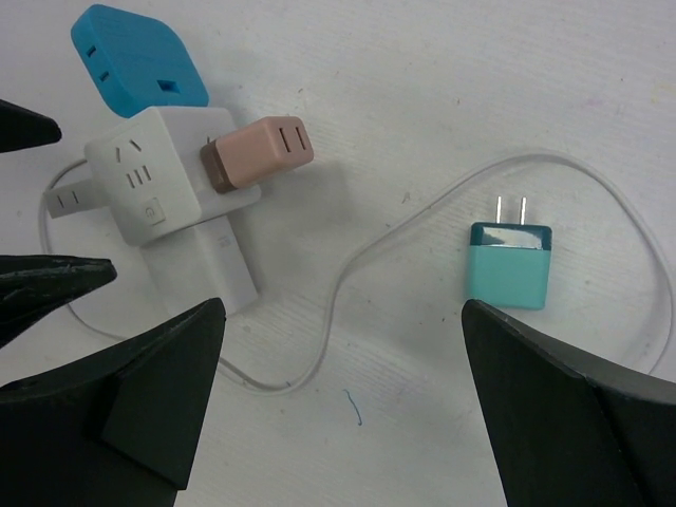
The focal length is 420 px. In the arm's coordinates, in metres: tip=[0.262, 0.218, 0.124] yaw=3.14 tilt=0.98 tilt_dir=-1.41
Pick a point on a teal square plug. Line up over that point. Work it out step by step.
Teal square plug: pixel (510, 254)
Where the gripper would land: (388, 304)
Offset right in the picture ≈ 0.069 m
Offset up in the picture ≈ 0.027 m
Picture right, in the arm's axes = (cos(yaw), sin(yaw)) = (cos(3.14), sin(3.14)) = (-1.000, 0.002)
Picture up, in the arm's axes = (-sin(yaw), cos(yaw)) = (-0.002, -1.000)
Move = offset right * picture right + offset up * picture up = 0.069 * (-1.000, 0.002) + 0.027 * (-0.002, -1.000) = (-0.069, -0.027) m
Target = tip + move = (0.262, 0.218) + (-0.069, -0.027) = (0.193, 0.191) m
Length of the move = sqrt((-0.069)^2 + (-0.027)^2) = 0.074 m
Lined up before the move (within 0.02 m)? 0.074 >= 0.02, so no
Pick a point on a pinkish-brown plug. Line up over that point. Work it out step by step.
Pinkish-brown plug: pixel (270, 147)
Where the gripper would land: (388, 304)
Offset right in the picture ≈ -0.043 m
Offset up in the picture ≈ 0.075 m
Picture right, in the arm's axes = (cos(yaw), sin(yaw)) = (cos(3.14), sin(3.14)) = (-1.000, 0.002)
Picture up, in the arm's axes = (-sin(yaw), cos(yaw)) = (-0.002, -1.000)
Move = offset right * picture right + offset up * picture up = -0.043 * (-1.000, 0.002) + 0.075 * (-0.002, -1.000) = (0.043, -0.075) m
Target = tip + move = (0.262, 0.218) + (0.043, -0.075) = (0.305, 0.143) m
Length of the move = sqrt(0.043^2 + (-0.075)^2) = 0.086 m
Lined up before the move (within 0.02 m)? 0.086 >= 0.02, so no
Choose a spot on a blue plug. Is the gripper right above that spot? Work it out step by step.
Blue plug: pixel (139, 66)
Where the gripper would land: (388, 304)
Offset right in the picture ≈ -0.115 m
Offset up in the picture ≈ 0.125 m
Picture right, in the arm's axes = (cos(yaw), sin(yaw)) = (cos(3.14), sin(3.14)) = (-1.000, 0.002)
Picture up, in the arm's axes = (-sin(yaw), cos(yaw)) = (-0.002, -1.000)
Move = offset right * picture right + offset up * picture up = -0.115 * (-1.000, 0.002) + 0.125 * (-0.002, -1.000) = (0.115, -0.125) m
Target = tip + move = (0.262, 0.218) + (0.115, -0.125) = (0.377, 0.093) m
Length of the move = sqrt(0.115^2 + (-0.125)^2) = 0.170 m
Lined up (within 0.02 m)? 0.170 >= 0.02, so no
